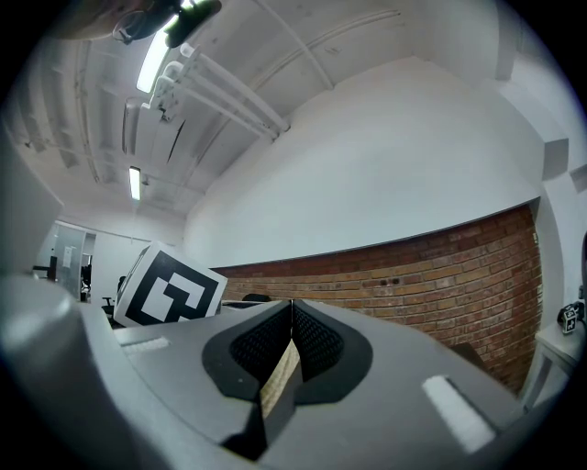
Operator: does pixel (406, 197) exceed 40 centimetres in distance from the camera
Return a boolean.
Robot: true
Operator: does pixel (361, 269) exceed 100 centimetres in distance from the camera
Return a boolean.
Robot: false
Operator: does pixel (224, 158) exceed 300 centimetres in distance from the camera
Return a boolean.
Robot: false
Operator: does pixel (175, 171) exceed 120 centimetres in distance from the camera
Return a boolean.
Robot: true
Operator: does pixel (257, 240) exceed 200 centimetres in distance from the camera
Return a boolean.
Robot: false
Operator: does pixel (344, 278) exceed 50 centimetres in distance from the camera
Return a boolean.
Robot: true
